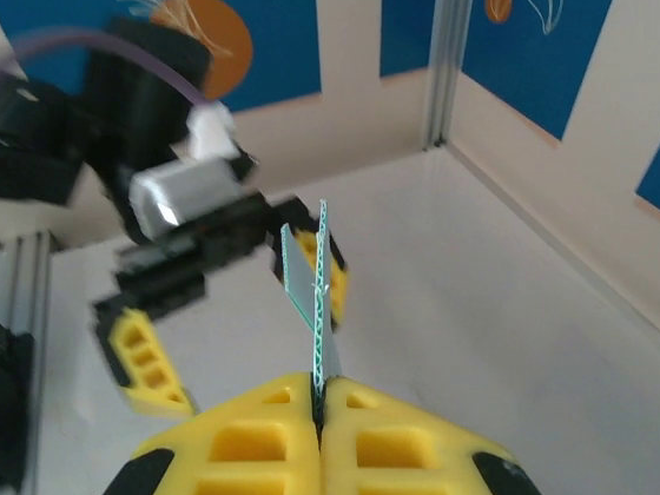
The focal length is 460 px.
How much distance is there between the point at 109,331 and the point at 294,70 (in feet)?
1.956

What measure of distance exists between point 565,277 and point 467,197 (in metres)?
0.201

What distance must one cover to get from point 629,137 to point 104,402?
693mm

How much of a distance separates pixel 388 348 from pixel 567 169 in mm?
358

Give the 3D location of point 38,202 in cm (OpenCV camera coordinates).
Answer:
(-18.8, -2.9, 28.9)

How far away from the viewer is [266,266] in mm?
674

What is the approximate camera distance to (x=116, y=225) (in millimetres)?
790

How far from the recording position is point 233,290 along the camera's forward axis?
2.120 ft

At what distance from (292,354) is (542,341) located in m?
0.305

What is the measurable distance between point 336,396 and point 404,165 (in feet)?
2.581

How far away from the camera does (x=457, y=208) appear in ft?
2.463

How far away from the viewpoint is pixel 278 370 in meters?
0.557

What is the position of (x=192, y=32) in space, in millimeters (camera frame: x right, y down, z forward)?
(-192, -301, 630)

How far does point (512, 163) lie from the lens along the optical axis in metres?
0.754

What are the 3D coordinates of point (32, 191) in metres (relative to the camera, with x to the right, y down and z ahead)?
(-0.188, -0.035, 0.284)

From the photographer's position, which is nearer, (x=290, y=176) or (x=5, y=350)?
(x=5, y=350)

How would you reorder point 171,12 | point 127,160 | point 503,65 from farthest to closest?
point 503,65 > point 171,12 > point 127,160

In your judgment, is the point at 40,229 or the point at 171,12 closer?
the point at 171,12

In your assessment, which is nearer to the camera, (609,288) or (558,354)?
(558,354)

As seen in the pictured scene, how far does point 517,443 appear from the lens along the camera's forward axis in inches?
19.24

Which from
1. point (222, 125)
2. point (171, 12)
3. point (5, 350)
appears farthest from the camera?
point (171, 12)

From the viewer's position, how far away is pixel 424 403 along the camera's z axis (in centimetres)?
52.3

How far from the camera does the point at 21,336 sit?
0.591 meters
